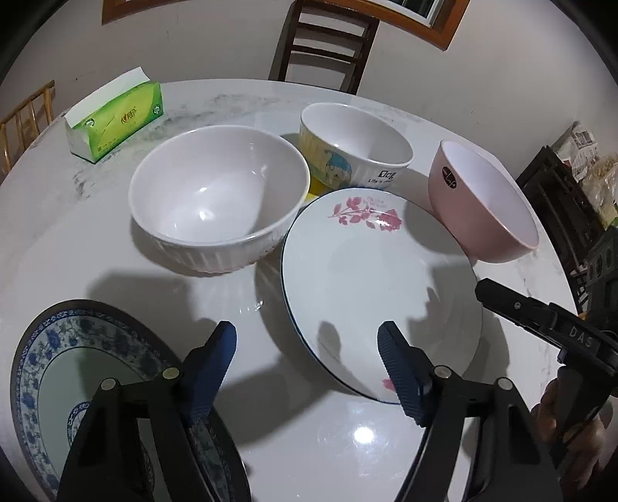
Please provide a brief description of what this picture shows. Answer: The picture shows several bowls and plates on a table alongside a green packet of tissues, with black gripper fingers in the foreground and a chair behind the table.
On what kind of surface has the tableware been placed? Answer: The tableware rests on a glossy white tabletop with grey marbling.
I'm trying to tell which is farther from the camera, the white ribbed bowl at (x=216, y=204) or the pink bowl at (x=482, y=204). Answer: white ribbed bowl
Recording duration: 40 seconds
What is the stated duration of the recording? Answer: 40 seconds
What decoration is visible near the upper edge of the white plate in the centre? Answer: A pink floral design with leaves is visible near the upper edge of the plate.
